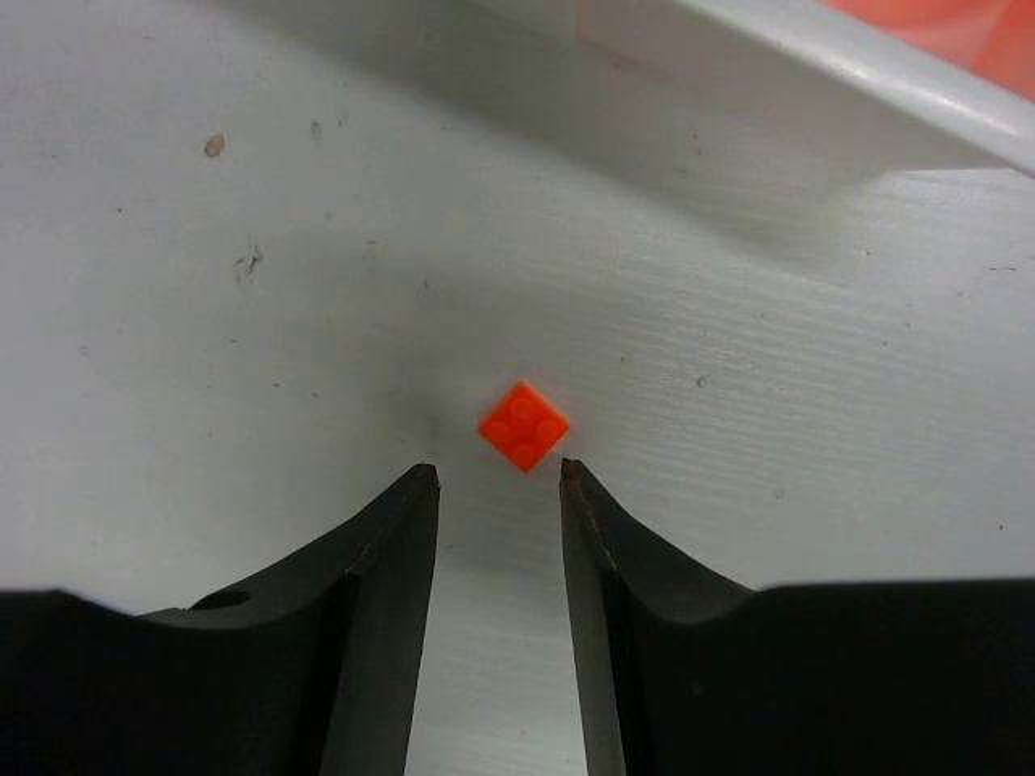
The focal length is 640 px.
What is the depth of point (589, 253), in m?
0.14
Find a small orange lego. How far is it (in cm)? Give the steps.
Position in the image: (523, 427)
Edges: (499, 404), (549, 450)
Span in pixels = √((549 − 499)² + (450 − 404)²) = 68 px
Real span ≈ 1.6 cm
Depth = focal length × real span / span in pixels = 640 × 1.6 / 68 = 15.1 cm
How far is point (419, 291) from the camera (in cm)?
14.8
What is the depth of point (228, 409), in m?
0.16
